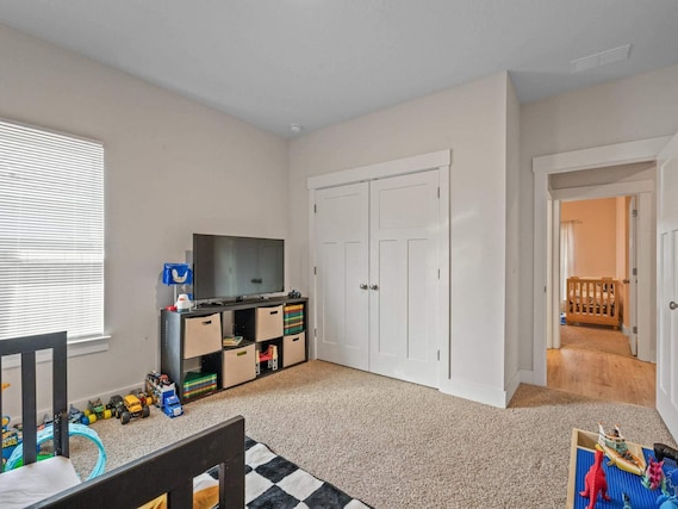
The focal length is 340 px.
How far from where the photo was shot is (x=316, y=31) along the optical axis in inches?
88.1

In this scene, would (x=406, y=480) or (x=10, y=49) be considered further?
(x=10, y=49)

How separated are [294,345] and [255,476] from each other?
76.4 inches

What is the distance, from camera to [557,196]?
382 cm

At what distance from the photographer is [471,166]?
2848 millimetres

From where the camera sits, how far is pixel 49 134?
94.7 inches

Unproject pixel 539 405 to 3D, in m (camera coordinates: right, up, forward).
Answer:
(1.57, -1.19, 2.64)

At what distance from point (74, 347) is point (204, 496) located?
2.14 meters

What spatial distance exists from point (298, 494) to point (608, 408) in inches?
95.1

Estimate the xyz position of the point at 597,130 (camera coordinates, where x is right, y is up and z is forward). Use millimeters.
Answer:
(2204, 1056, 2852)

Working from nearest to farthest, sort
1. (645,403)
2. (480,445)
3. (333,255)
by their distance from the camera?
1. (480,445)
2. (645,403)
3. (333,255)

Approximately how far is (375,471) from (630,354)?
3.93m

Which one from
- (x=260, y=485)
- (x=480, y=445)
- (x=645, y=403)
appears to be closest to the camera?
(x=260, y=485)

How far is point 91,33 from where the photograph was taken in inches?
90.5

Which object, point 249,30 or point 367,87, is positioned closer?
point 249,30

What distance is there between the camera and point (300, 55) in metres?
2.50

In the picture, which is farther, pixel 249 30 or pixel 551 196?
pixel 551 196

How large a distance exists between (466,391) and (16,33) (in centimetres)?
409

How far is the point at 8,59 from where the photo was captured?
225 centimetres

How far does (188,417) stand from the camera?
254 centimetres

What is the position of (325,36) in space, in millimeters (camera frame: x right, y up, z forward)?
(-85, 1452, 2285)

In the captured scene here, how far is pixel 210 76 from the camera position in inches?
110

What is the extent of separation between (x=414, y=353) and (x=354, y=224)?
1.42 meters
